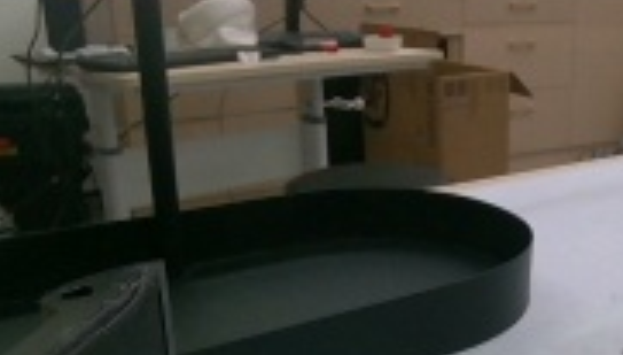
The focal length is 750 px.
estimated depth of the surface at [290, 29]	2.15 m
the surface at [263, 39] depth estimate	1.93 m
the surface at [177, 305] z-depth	0.36 m
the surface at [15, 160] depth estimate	2.61 m
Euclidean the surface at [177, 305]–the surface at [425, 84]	2.05 m
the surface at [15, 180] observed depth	2.63 m
